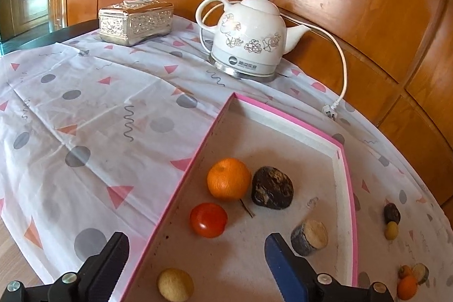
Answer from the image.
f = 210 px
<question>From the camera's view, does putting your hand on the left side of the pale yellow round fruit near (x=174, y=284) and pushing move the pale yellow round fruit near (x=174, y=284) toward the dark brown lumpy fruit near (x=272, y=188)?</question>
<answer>yes</answer>
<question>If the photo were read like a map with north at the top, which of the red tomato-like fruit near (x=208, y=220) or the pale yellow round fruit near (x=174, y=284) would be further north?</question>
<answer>the red tomato-like fruit</answer>
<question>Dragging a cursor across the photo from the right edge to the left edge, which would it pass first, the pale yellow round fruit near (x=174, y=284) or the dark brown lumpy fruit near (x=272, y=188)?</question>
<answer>the dark brown lumpy fruit</answer>
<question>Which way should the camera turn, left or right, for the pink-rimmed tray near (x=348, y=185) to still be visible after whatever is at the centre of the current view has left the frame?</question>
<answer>right</answer>
